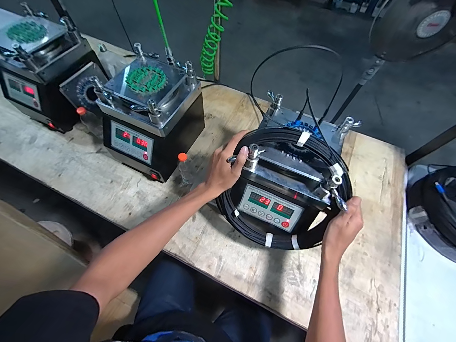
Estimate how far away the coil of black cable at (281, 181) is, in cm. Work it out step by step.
Endpoints: (217, 197), (352, 197)
Physical span ≈ 31.8 cm
Span in the image = 352 − 217 = 135 px
Focal length ≈ 190 px
Distance = focal length × physical span ÷ span in the image = 190 × 31.8 ÷ 135 = 44.8 cm
